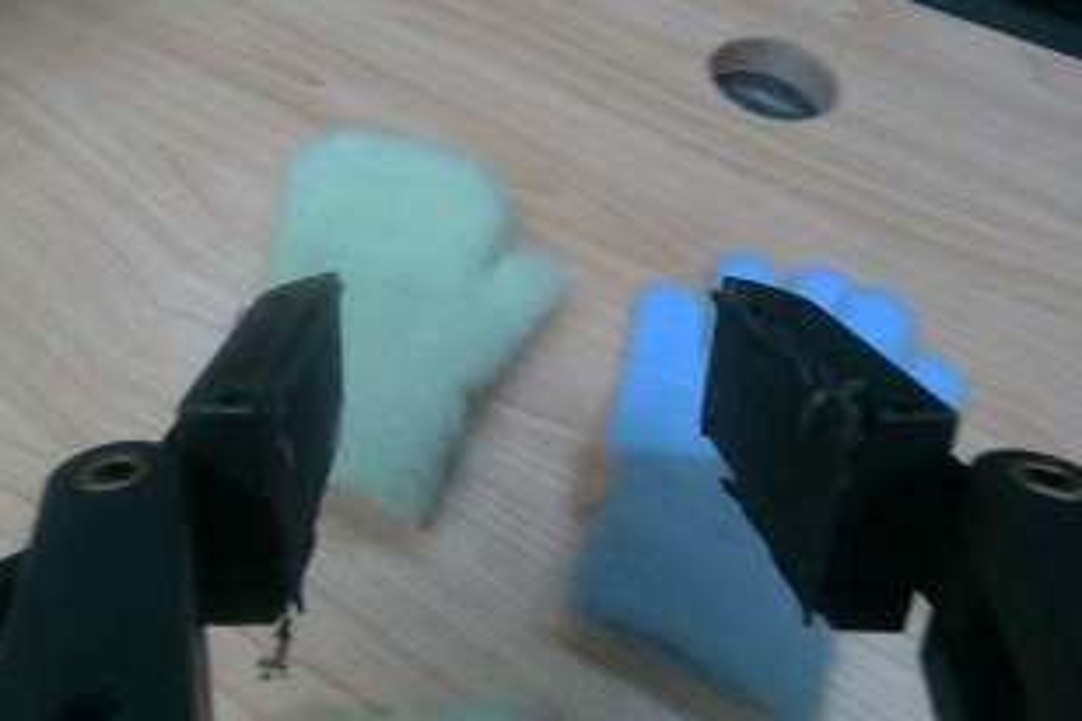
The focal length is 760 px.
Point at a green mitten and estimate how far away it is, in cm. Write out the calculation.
Position in the image: (411, 302)
Edges: (274, 242), (495, 377)
Size in the image = √((495 - 274)² + (377 - 242)²) = 259 px
Actual size ≈ 7.4 cm
Distance from the camera = focal length × actual size / size in the image = 760 × 7.4 / 259 = 21.7 cm
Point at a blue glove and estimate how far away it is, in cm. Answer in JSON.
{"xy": [681, 519], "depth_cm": 17.8}
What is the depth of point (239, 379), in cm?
7.5
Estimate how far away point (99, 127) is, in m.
0.266
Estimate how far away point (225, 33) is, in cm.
30.0
